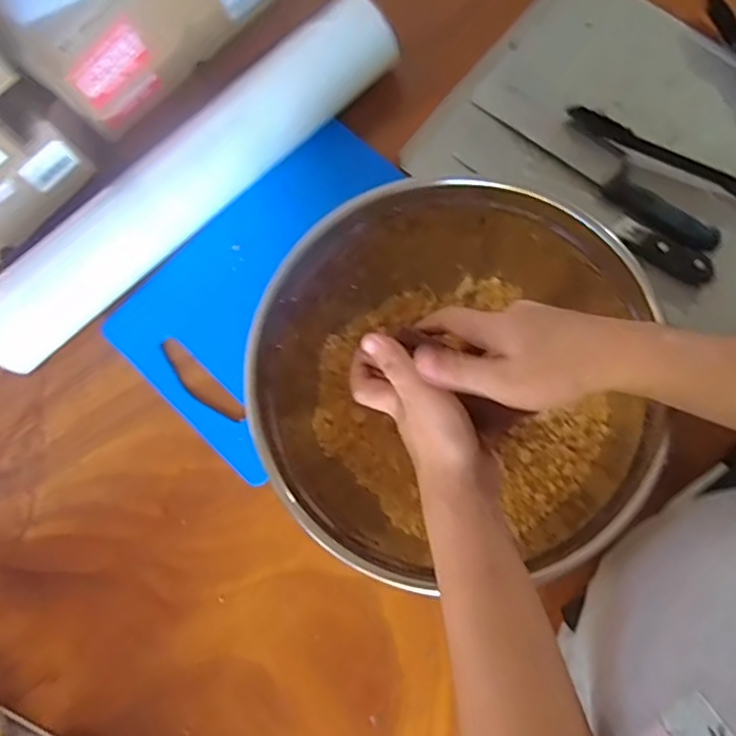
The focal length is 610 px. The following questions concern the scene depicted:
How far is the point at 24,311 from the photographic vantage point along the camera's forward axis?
611mm

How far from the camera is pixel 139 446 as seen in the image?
61.6 centimetres

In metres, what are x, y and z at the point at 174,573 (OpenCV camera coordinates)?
(-0.180, 0.194, 0.593)

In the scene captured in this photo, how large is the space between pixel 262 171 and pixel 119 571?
1.395 feet

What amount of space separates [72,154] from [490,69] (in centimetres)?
46.3

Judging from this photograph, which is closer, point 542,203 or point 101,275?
point 542,203

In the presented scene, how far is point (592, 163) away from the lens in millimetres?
630

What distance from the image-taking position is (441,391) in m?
0.388

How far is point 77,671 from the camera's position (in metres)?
0.585

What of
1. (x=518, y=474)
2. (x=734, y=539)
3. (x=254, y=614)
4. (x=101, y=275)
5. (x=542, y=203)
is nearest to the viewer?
(x=734, y=539)

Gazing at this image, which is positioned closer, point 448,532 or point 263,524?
point 448,532

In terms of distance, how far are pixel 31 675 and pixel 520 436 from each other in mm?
500

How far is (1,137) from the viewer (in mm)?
583

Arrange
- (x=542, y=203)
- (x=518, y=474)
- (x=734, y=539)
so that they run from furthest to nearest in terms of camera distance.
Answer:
(x=518, y=474) > (x=542, y=203) > (x=734, y=539)

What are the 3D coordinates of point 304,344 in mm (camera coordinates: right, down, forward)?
(-58, -23, 592)

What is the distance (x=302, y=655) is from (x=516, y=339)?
1.225 ft

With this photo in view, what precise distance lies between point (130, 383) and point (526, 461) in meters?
0.400

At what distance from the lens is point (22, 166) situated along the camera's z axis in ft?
2.039

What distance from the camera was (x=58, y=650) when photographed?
1.933ft

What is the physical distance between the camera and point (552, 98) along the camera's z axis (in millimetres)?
669

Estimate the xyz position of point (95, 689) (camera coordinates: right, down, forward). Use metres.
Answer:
(-0.248, 0.295, 0.583)

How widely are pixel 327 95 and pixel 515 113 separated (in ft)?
0.678

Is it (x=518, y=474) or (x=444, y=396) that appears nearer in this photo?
(x=444, y=396)
